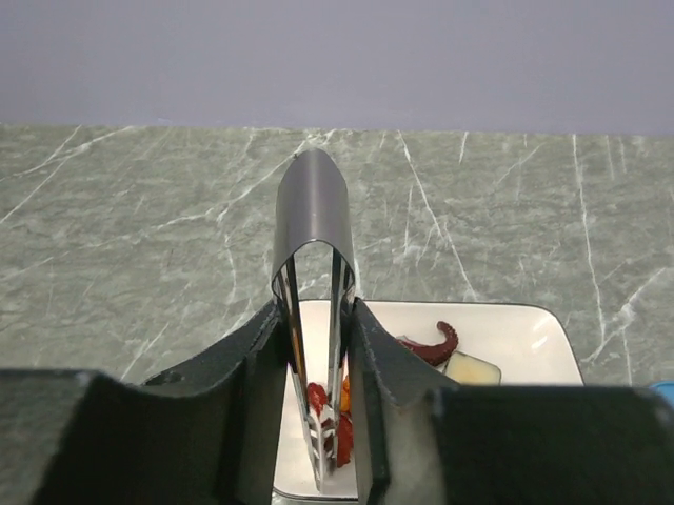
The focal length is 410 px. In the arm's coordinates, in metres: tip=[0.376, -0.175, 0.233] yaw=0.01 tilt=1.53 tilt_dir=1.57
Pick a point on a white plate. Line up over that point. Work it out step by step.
White plate: pixel (522, 339)
Spot straight below the gripper: (311, 444)
Offset right in the picture ≈ 0.181 m
Offset up in the picture ≈ 0.084 m
Picture right, in the arm's axes = (cos(yaw), sin(yaw)) = (cos(0.01), sin(0.01)) = (1.000, 0.010)
Picture up, in the arm's axes = (-sin(yaw), cos(yaw)) = (-0.010, 1.000)
Move = offset right × picture right + offset up × picture up = 0.181 × (1.000, 0.010) + 0.084 × (-0.010, 1.000) = (0.180, 0.086) m
Goal = tip + move = (0.376, -0.175) + (0.180, 0.086) = (0.556, -0.089) m
Length of the move = √(0.180² + 0.086²) = 0.199 m
Already lined up (within 0.02 m)? 0.199 ≥ 0.02, so no
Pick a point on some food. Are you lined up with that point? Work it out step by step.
Food: pixel (464, 368)
Spot straight below the gripper: (311, 444)
Offset right in the picture ≈ 0.120 m
Offset up in the picture ≈ 0.052 m
Picture right, in the arm's axes = (cos(yaw), sin(yaw)) = (cos(0.01), sin(0.01)) = (1.000, 0.010)
Picture up, in the arm's axes = (-sin(yaw), cos(yaw)) = (-0.010, 1.000)
Move = offset right × picture right + offset up × picture up = 0.120 × (1.000, 0.010) + 0.052 × (-0.010, 1.000) = (0.119, 0.053) m
Goal = tip + move = (0.376, -0.175) + (0.119, 0.053) = (0.495, -0.122) m
Length of the move = √(0.119² + 0.053²) = 0.130 m
Lined up (within 0.02 m)? 0.130 ≥ 0.02, so no
